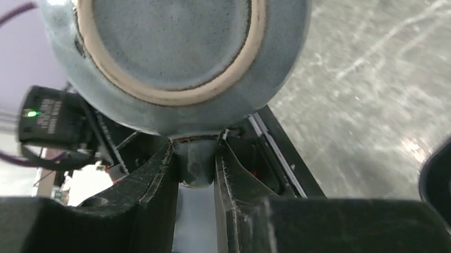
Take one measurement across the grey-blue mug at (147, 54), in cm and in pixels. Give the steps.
True size ~ 8.9 cm
Edges: (55, 54), (298, 54)
Size in pixels = 298 - 55 = 243 px
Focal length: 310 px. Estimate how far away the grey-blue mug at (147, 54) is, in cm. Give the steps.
Distance = focal length * true size / size in pixels = 310 * 8.9 / 243 = 11.4 cm
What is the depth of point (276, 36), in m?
0.110
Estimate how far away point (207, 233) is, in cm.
63.7
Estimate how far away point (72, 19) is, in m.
0.100
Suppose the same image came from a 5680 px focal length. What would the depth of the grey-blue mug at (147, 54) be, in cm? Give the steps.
Distance = focal length * true size / size in pixels = 5680 * 8.9 / 243 = 208.0 cm
